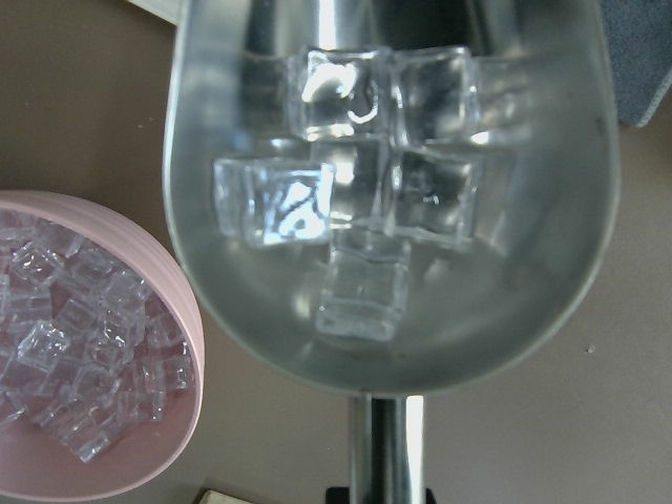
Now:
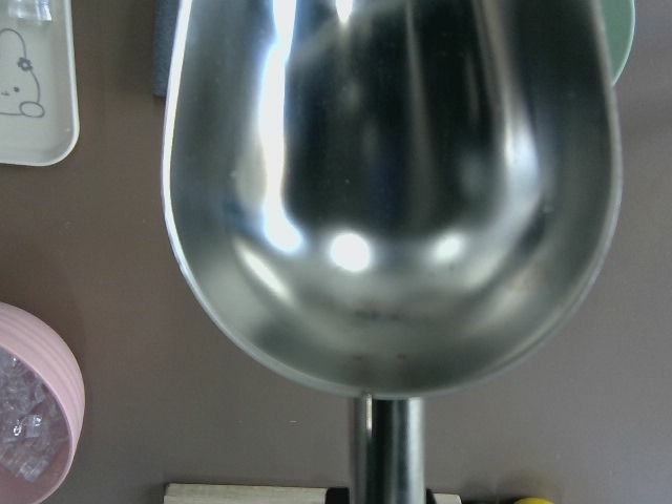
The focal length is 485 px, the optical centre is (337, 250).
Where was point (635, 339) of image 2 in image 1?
out of view
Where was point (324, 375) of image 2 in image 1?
moved
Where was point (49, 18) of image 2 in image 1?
out of view
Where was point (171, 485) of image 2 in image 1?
[209, 492]
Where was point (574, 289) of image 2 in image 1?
moved
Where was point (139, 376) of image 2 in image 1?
[240, 363]
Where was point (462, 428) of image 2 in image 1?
out of view
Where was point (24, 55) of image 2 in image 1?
out of view
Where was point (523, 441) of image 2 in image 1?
out of view
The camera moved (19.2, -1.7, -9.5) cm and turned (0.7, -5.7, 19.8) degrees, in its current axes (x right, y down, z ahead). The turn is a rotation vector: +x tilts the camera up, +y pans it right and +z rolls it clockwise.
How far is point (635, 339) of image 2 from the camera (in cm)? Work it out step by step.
Same point in image 1: out of view, so can't triangulate
Estimated depth ≈ 49.3 cm
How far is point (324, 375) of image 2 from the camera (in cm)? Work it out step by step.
Same point in image 1: it moved, so can't triangulate
Estimated depth ≈ 8.8 cm
